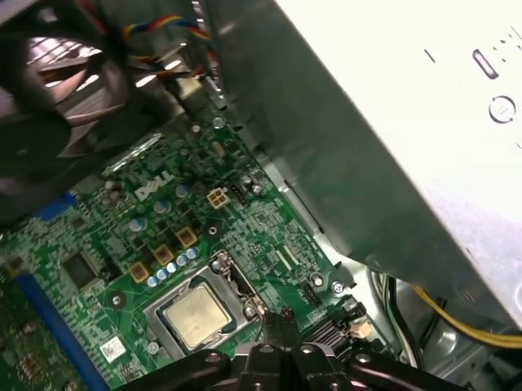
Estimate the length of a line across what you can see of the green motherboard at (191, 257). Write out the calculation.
Real size ≈ 15.9 cm
Opposite edges: (76, 338), (280, 195)
Size in the image = √((280 − 76)² + (338 − 195)²) = 249 px
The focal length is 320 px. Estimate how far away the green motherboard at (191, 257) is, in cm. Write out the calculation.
Depth = focal length × real size ÷ size in the image = 320 × 15.9 ÷ 249 = 20.4 cm
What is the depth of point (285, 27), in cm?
7.6
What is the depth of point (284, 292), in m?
0.21
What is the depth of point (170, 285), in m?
0.20
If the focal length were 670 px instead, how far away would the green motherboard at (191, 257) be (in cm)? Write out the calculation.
Depth = focal length × real size ÷ size in the image = 670 × 15.9 ÷ 249 = 42.8 cm
